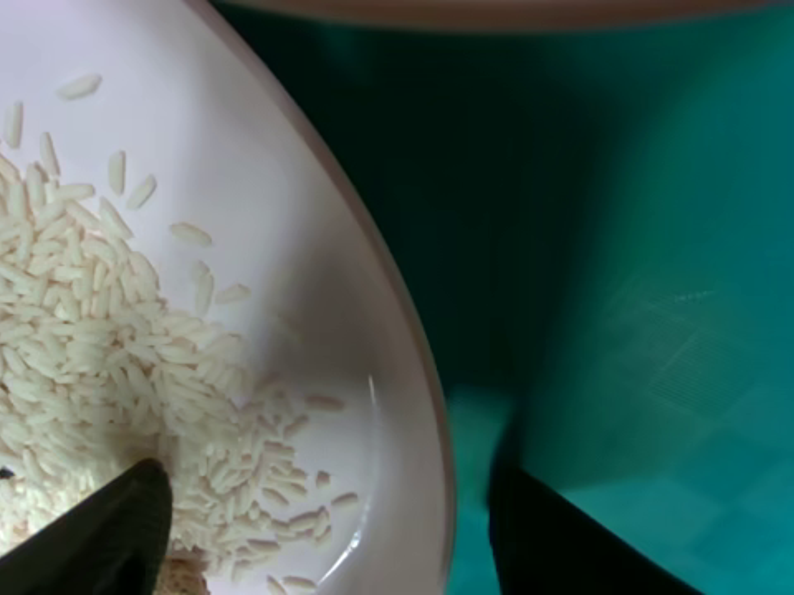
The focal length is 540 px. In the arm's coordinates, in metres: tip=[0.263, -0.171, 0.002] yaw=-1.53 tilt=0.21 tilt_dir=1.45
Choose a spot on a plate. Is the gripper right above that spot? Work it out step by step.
Plate: at (189, 108)
Spot straight below the gripper: (331, 473)
Error right in the picture: about -0.021 m
Error up in the picture: about 0.063 m
Picture right, in the arm's axes = (cos(yaw), sin(yaw)) = (cos(-1.53), sin(-1.53)) = (0.041, -0.999)
Picture up, in the arm's axes = (-sin(yaw), cos(yaw)) = (0.999, 0.041)
Move = error right * picture right + error up * picture up = -0.021 * (0.041, -0.999) + 0.063 * (0.999, 0.041) = (0.062, 0.024) m
New position = tip + move = (0.263, -0.171) + (0.062, 0.024) = (0.325, -0.147) m
Distance to move = sqrt(0.062^2 + 0.024^2) = 0.066 m
Lined up (within 0.02 m)? 0.066 >= 0.02, so no
